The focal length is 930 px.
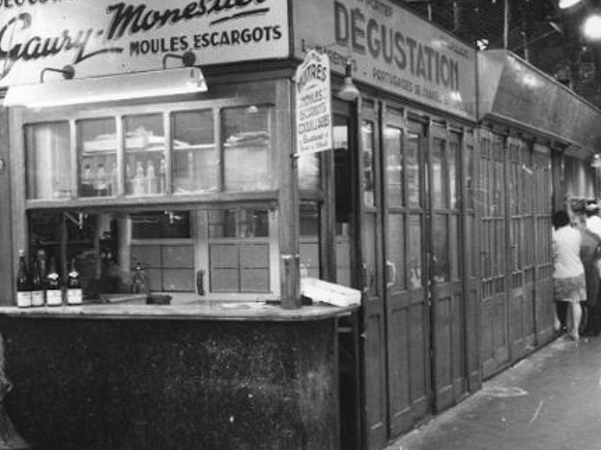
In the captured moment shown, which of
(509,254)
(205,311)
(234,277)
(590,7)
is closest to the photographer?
(205,311)

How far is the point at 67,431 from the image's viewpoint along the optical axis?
667 cm

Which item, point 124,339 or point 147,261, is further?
point 147,261

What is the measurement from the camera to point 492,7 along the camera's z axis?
15.9 metres

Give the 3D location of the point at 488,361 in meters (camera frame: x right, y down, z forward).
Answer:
(2.14, 1.55, 10.70)

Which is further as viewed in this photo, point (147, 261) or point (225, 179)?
point (147, 261)

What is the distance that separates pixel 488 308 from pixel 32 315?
19.1 ft

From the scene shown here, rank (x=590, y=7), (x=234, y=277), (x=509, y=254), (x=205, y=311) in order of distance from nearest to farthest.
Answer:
(x=205, y=311) < (x=234, y=277) < (x=509, y=254) < (x=590, y=7)

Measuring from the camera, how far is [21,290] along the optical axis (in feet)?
22.3

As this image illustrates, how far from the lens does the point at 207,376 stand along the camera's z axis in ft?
20.5

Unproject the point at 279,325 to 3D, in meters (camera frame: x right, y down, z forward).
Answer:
(-0.14, 0.65, 6.05)

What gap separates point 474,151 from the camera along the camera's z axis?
1022 cm

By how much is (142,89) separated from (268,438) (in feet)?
8.08

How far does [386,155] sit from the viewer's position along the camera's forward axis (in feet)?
25.8

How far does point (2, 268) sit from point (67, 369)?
945 millimetres

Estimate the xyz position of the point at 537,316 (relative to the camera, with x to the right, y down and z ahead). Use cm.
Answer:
(330, 128, 1316)

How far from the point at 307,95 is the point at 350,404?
8.37ft

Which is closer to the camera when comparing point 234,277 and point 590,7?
point 234,277

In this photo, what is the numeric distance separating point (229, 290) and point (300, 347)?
146cm

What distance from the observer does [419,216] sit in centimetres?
867

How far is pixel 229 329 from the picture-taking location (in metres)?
6.16

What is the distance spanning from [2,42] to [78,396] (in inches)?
105

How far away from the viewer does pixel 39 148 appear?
701 cm
